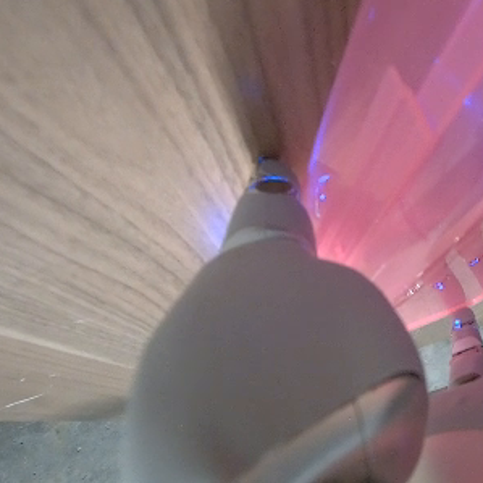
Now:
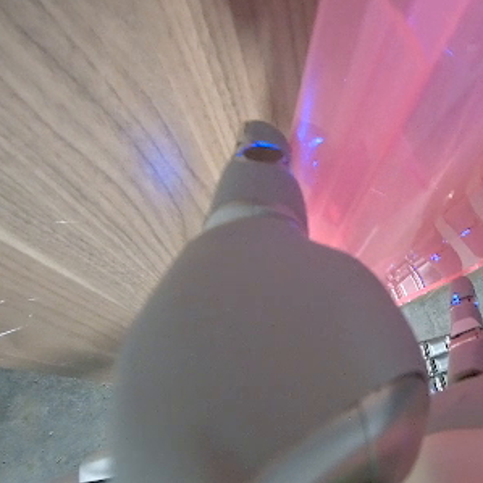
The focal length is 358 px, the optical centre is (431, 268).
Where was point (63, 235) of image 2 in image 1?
[82, 330]
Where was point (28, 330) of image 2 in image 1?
[50, 395]
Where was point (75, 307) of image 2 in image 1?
[96, 376]
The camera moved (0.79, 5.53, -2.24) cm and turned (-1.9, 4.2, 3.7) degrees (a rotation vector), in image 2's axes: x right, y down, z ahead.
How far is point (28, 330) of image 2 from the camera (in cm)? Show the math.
Match in image 1: (50, 395)
Lens distortion: small, but non-square pixels can throw off triangulation
Estimated depth ≈ 27.5 cm
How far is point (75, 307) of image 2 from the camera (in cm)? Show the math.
Match in image 1: (96, 376)
Lens distortion: small, but non-square pixels can throw off triangulation
Estimated depth ≈ 27.5 cm
